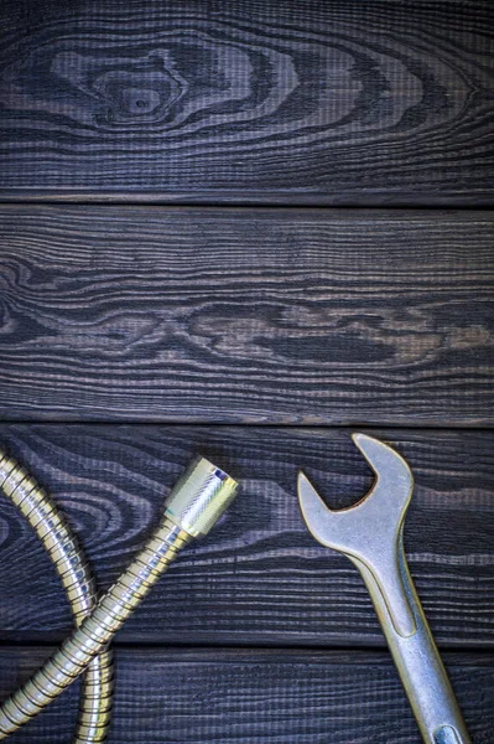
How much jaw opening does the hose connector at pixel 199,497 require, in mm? 26 mm wide.
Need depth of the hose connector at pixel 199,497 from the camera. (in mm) Somewhere near 598 mm.
